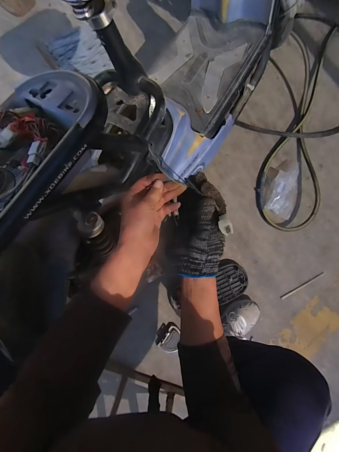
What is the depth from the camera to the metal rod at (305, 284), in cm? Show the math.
Edges: (280, 298), (324, 272)
Actual span across the view: about 19.3 cm
Apparent span = sqrt((324 - 280)^2 + (298 - 272)^2) = 51 px
Focal length: about 230 px
Depth = focal length * actual span / apparent span = 230 * 19.3 / 51 = 87.0 cm
